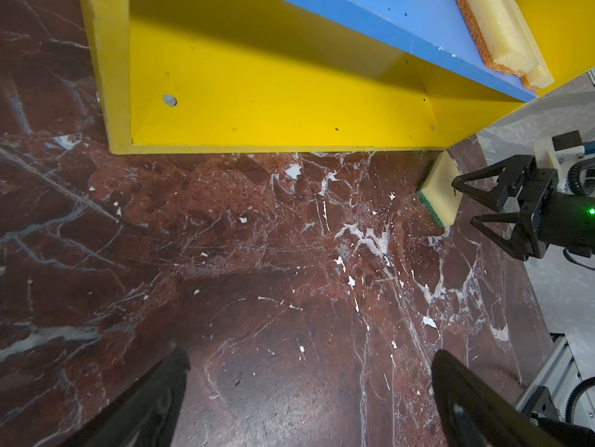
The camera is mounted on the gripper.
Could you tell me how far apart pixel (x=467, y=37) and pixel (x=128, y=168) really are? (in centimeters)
31.0 cm

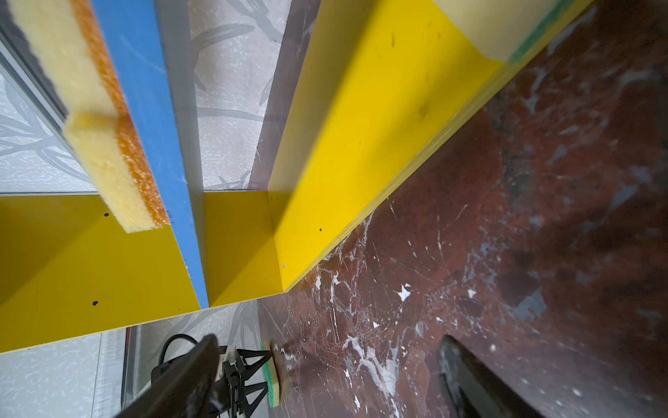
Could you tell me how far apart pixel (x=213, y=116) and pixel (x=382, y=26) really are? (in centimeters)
52.1 cm

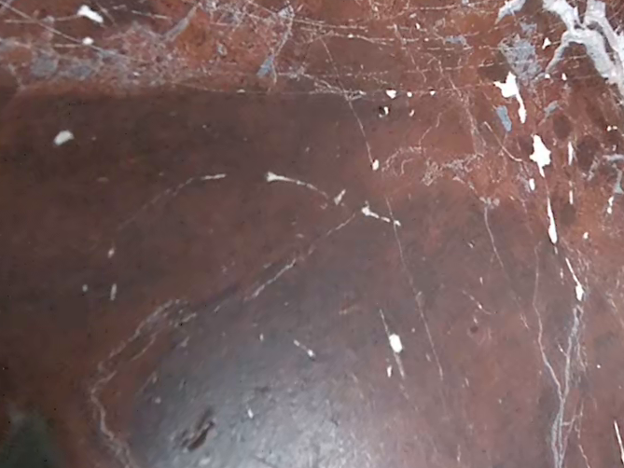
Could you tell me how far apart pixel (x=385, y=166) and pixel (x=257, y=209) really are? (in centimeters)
4.1 cm

